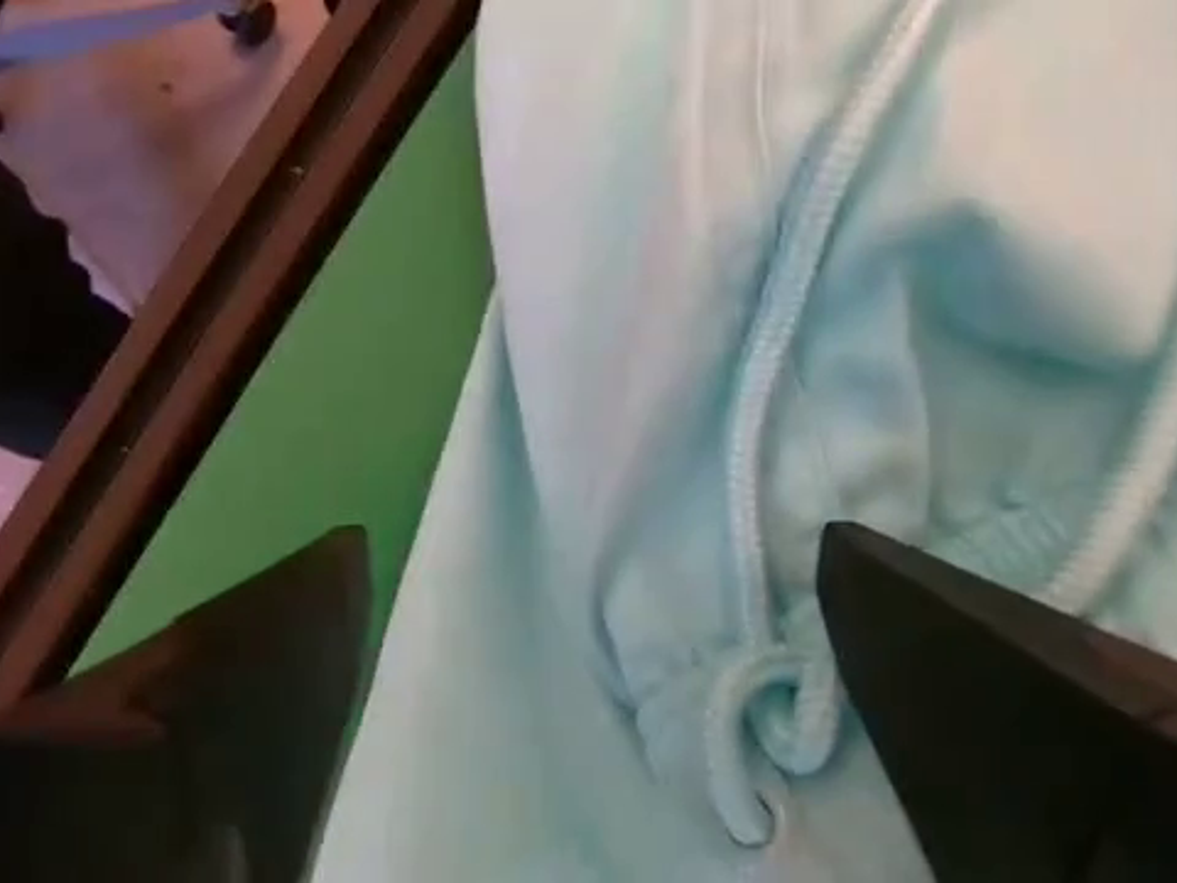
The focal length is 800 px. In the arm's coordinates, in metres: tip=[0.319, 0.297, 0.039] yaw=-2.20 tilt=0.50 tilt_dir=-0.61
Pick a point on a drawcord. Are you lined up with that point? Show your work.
Drawcord: at (783, 661)
Going straight down, the gripper lands at: (587, 576)
Gap right in the image ≈ 0.027 m
Gap up in the image ≈ -0.011 m
Image right, in the arm's axes = (cos(yaw), sin(yaw)) = (cos(-2.20), sin(-2.20)) = (-0.589, -0.808)
Image up, in the arm's axes = (-sin(yaw), cos(yaw)) = (0.808, -0.589)
Move = gap right × image right + gap up × image up = 0.027 × (-0.589, -0.808) + (-0.011) × (0.808, -0.589) = (-0.025, -0.015) m
Target = tip + move = (0.319, 0.297) + (-0.025, -0.015) = (0.294, 0.282) m
Distance to move = √((-0.025)² + (-0.015)²) = 0.029 m
Lined up (within 0.02 m)? 0.029 ≥ 0.02, so no
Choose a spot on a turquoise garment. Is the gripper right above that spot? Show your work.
Turquoise garment: at (898, 229)
Going straight down, the gripper lands at: (587, 576)
Gap right in the image ≈ 0.045 m
Gap up in the image ≈ 0.052 m
Image right, in the arm's axes = (cos(yaw), sin(yaw)) = (cos(-2.20), sin(-2.20)) = (-0.589, -0.808)
Image up, in the arm's axes = (-sin(yaw), cos(yaw)) = (0.808, -0.589)
Move = gap right × image right + gap up × image up = 0.045 × (-0.589, -0.808) + 0.052 × (0.808, -0.589) = (0.016, -0.067) m
Target = tip + move = (0.319, 0.297) + (0.016, -0.067) = (0.335, 0.230) m
Distance to move = √(0.016² + (-0.067)²) = 0.069 m
Lined up (within 0.02 m)? 0.069 ≥ 0.02, so no
